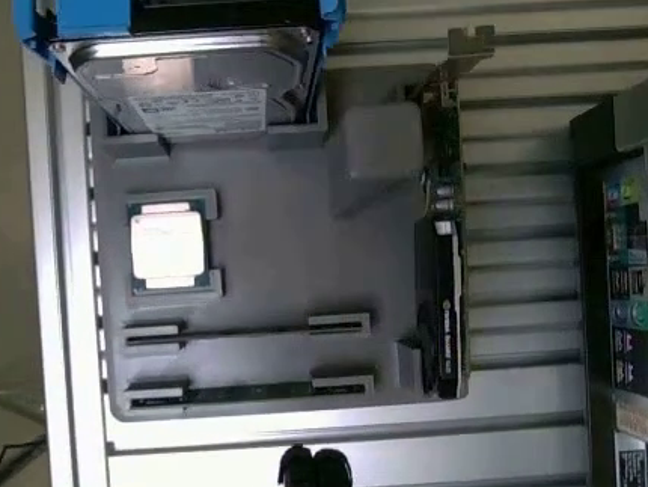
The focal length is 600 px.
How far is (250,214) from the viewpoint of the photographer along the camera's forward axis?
0.36 meters

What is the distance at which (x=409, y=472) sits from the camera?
36.6 cm

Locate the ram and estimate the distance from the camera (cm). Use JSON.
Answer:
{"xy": [249, 389], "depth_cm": 34.7}

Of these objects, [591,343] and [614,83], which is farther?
[614,83]

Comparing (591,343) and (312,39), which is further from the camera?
(591,343)

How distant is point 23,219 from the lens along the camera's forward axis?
47.04 inches

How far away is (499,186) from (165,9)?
242 millimetres

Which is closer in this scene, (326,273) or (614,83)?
(326,273)

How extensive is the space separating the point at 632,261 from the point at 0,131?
1232 millimetres

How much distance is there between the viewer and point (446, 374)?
29.4cm

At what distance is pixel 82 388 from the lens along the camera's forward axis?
0.35 m

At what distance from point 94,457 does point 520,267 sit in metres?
0.29

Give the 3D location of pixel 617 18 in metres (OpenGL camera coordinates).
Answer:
(0.181, 0.138, -0.398)

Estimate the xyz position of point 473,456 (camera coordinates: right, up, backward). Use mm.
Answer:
(94, -134, -371)

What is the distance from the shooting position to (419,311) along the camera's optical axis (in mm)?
329

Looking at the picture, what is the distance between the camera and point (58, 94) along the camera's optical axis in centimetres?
36.8

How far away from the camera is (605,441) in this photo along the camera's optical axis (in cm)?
36.5

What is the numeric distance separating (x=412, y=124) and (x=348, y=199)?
0.08 meters
